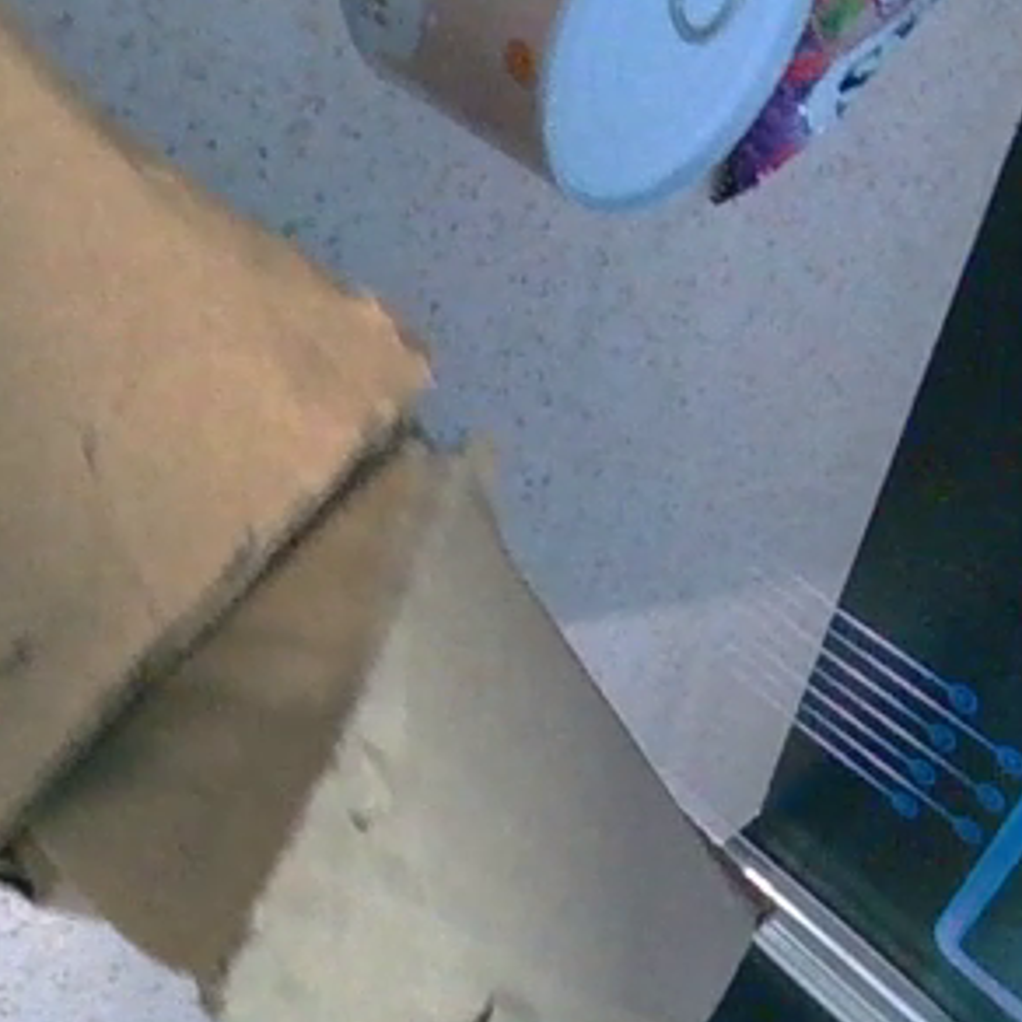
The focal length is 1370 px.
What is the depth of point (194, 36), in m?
0.26
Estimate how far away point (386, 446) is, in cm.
10.9
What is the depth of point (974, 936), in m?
0.84
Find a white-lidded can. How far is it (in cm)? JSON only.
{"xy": [600, 12], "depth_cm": 24.4}
